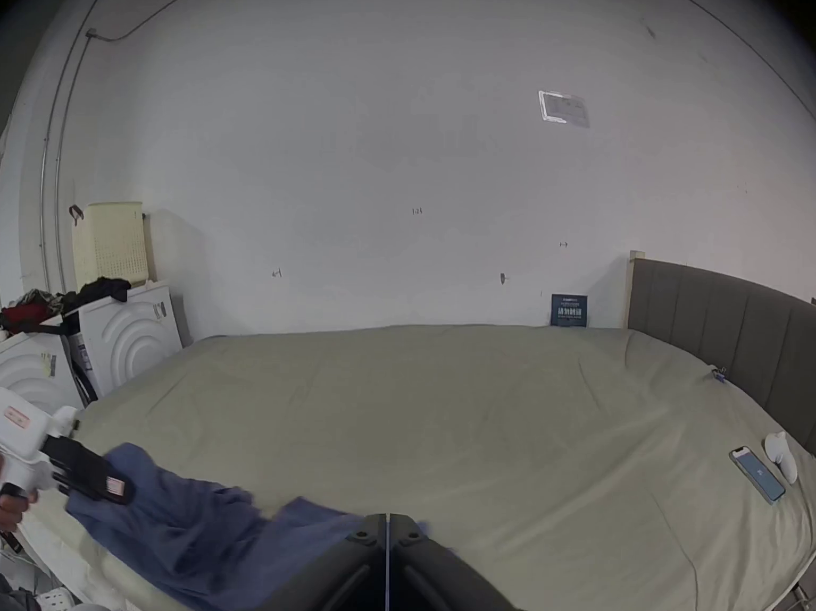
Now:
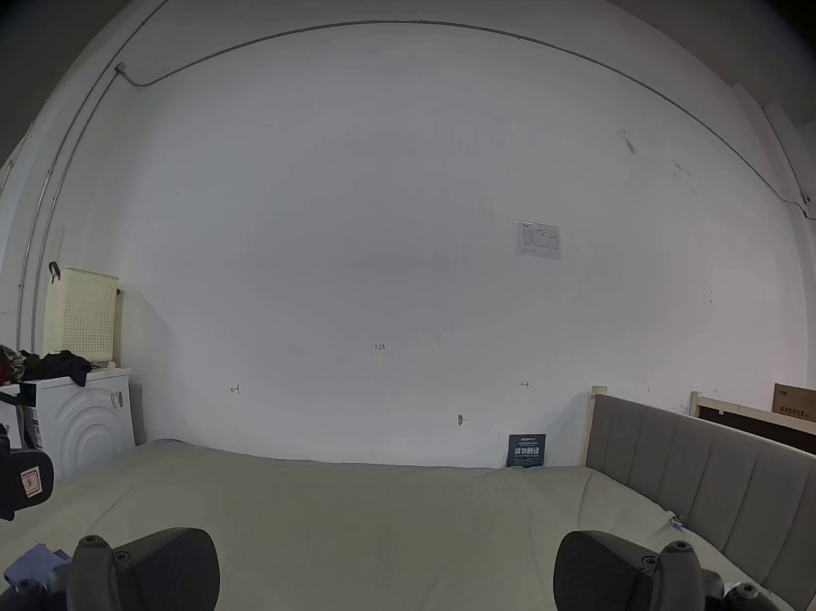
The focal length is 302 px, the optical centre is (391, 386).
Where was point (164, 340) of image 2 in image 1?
[198, 245]
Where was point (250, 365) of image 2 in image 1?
[289, 247]
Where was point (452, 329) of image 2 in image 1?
[487, 190]
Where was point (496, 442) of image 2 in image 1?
[538, 301]
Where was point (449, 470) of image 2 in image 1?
[495, 326]
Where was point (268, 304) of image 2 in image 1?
[299, 187]
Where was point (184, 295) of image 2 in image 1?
[212, 198]
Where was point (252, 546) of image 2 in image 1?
[312, 388]
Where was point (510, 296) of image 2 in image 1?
[541, 160]
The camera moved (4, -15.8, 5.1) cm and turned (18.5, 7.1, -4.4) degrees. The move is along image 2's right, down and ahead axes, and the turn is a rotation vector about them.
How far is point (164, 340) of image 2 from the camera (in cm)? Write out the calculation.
Same point in image 1: (198, 245)
Lens distortion: too large to triangulate
Depth by eye ≈ 121.2 cm
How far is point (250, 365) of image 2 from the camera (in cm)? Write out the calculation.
Same point in image 1: (289, 247)
Lens distortion: too large to triangulate
Depth by eye ≈ 121.1 cm
